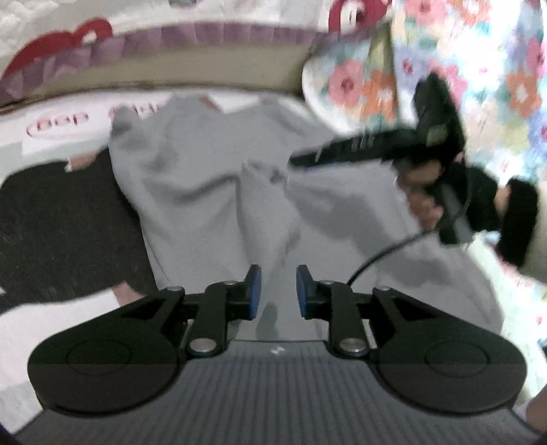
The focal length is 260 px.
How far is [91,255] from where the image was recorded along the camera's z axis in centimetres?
17.2

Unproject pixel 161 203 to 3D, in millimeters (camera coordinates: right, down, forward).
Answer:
(-109, -10, 226)

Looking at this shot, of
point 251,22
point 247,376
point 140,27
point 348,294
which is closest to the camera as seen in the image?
point 247,376

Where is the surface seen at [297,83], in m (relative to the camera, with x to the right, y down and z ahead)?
(0.059, -0.369, 0.661)

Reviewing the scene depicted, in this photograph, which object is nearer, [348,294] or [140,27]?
[348,294]

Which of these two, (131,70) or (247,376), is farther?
(131,70)

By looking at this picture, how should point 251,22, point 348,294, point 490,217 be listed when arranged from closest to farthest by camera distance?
point 348,294 < point 490,217 < point 251,22

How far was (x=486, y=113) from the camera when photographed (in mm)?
503

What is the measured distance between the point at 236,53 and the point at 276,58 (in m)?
0.127

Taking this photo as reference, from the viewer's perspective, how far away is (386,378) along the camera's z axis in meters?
0.046

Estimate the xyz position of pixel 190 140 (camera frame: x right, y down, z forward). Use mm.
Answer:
(-114, -97, 316)

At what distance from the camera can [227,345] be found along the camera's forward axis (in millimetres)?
62

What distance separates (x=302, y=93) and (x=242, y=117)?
1.181ft

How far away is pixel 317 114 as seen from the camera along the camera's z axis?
61.2cm

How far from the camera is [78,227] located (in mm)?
180

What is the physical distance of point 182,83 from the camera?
1.432 ft

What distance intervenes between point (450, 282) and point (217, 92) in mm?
584

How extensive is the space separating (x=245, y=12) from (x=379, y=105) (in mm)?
523

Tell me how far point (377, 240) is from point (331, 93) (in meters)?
0.535

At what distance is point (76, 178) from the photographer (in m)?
0.208

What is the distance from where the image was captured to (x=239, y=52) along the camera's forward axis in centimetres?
45.7

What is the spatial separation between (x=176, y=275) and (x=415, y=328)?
18.0 centimetres
